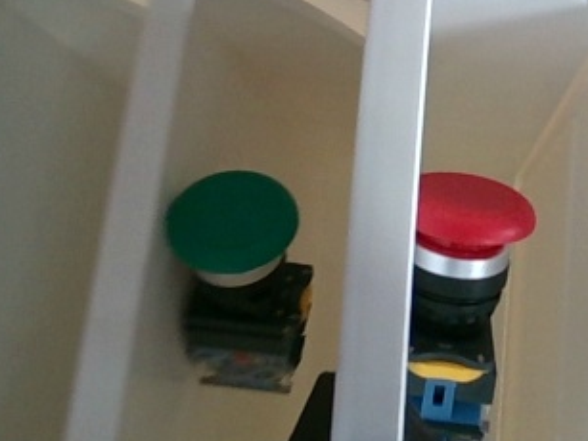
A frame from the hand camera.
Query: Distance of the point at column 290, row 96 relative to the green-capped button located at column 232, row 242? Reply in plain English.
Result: The distance separating the green-capped button located at column 232, row 242 and the point at column 290, row 96 is roughly 0.086 metres.
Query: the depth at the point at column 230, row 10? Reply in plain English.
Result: The photo places the point at column 230, row 10 at a depth of 0.217 metres.
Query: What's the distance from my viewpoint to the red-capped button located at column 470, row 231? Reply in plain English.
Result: The photo places the red-capped button located at column 470, row 231 at a depth of 0.176 metres.
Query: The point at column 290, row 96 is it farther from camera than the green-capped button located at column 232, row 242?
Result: Yep
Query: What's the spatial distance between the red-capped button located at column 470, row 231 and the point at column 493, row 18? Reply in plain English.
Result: The Euclidean distance from the red-capped button located at column 470, row 231 to the point at column 493, row 18 measures 0.058 metres.
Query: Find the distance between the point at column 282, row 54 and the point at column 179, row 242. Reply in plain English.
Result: The estimated distance from the point at column 179, row 242 to the point at column 282, row 54 is 0.074 metres.
